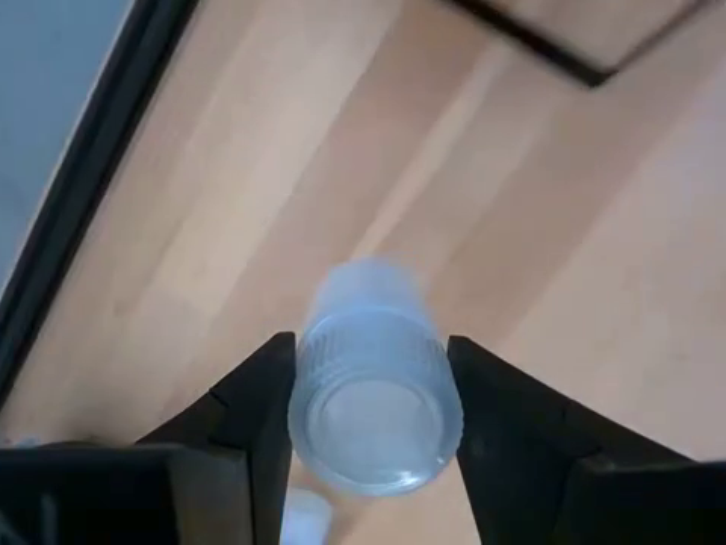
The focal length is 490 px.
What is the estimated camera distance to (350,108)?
0.851 feet

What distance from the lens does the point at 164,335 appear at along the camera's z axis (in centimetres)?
29.6

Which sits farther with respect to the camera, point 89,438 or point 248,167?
point 89,438

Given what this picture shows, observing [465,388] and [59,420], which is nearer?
[465,388]

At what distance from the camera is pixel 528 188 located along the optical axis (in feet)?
0.829

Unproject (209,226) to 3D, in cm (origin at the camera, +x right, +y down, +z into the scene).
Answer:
(-9.0, -2.7, 28.1)

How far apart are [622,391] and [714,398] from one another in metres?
0.043

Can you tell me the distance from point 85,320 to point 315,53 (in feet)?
0.710

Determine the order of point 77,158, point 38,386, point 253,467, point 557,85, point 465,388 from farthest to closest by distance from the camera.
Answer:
point 38,386, point 77,158, point 557,85, point 465,388, point 253,467

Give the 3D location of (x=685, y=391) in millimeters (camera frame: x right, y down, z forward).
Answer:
(163, 60, 256)

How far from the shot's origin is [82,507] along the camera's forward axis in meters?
0.034

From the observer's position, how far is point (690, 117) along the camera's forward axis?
23.8 centimetres

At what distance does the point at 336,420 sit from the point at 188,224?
0.754 ft

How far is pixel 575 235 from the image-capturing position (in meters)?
0.253

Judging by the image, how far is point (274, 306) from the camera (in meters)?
0.283

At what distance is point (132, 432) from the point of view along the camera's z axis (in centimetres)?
31.0

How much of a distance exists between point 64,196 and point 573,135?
280 mm
